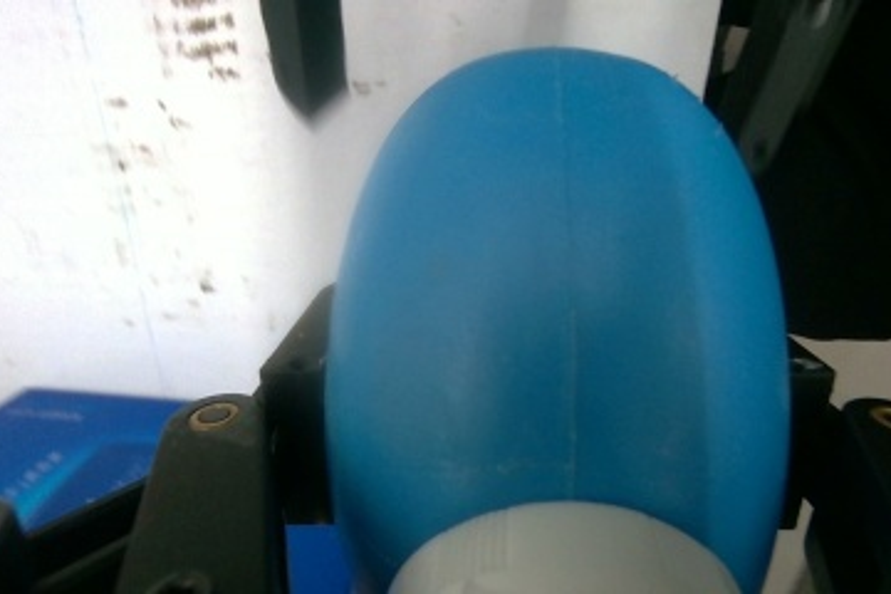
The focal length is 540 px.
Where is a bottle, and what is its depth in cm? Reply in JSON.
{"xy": [560, 322], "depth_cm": 6.4}
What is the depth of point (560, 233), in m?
0.067
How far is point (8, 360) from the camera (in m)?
0.331
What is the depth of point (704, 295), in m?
0.065
